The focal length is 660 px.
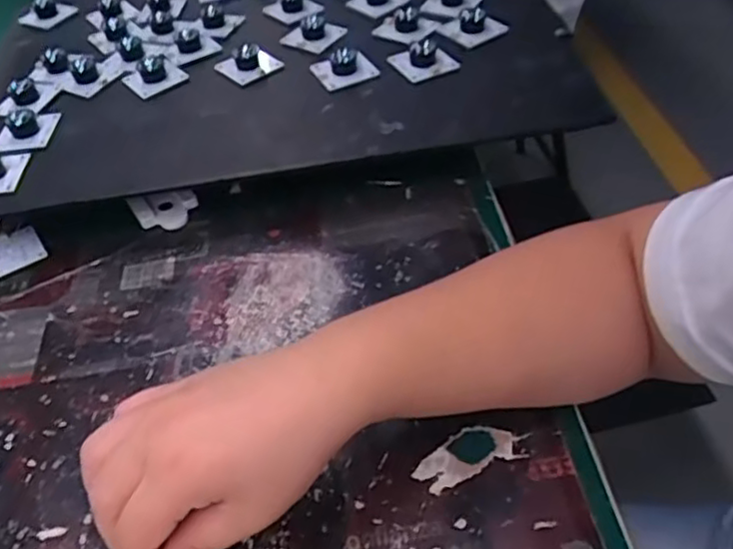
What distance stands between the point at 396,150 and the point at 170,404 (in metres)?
0.25

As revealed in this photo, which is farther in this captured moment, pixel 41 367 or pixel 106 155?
pixel 106 155

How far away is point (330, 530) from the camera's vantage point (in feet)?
1.03

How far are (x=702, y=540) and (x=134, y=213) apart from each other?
47.5 cm

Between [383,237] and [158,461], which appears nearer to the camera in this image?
[158,461]

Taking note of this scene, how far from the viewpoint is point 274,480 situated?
264 mm

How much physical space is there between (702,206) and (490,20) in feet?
1.02

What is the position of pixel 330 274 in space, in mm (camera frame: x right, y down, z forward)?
(-24, 0, 431)

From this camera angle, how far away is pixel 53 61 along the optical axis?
576mm

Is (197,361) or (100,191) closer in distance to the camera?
(197,361)

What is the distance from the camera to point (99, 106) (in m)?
0.52

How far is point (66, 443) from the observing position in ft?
1.18

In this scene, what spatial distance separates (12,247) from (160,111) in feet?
0.48

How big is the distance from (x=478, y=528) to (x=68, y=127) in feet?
1.33

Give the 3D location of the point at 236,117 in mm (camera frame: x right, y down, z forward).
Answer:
(-99, -120, 504)

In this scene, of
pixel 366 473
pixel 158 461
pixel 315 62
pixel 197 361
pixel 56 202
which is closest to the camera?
pixel 158 461

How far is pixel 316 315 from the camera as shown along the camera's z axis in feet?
1.33

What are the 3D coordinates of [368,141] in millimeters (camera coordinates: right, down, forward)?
(2, -93, 464)

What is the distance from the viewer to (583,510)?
1.010 feet

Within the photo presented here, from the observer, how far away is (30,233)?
0.48 metres

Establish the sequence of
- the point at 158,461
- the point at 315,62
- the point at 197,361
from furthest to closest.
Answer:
the point at 315,62
the point at 197,361
the point at 158,461

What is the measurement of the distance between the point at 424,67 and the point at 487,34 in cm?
8.4

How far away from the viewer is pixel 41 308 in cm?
43.2
